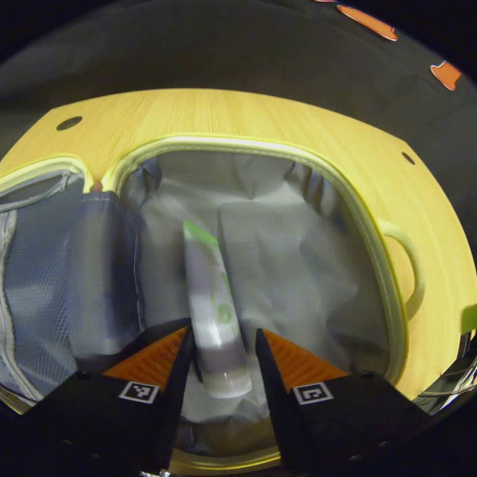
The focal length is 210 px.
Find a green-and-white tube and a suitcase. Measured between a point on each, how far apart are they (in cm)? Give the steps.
Green-and-white tube: pixel (212, 311), depth ≈ 13.1 cm
Suitcase: pixel (372, 218), depth ≈ 15.0 cm
Offset in the image plane ≈ 15.6 cm
Depth offset = 15.0 - 13.1 = 1.9 cm
Distance = √(offset in the image plane² + depth offset²) = √(15.6² + 1.9²) = 15.7 cm
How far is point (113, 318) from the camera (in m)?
0.10
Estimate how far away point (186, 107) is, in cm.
29.9
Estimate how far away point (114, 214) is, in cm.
12.5
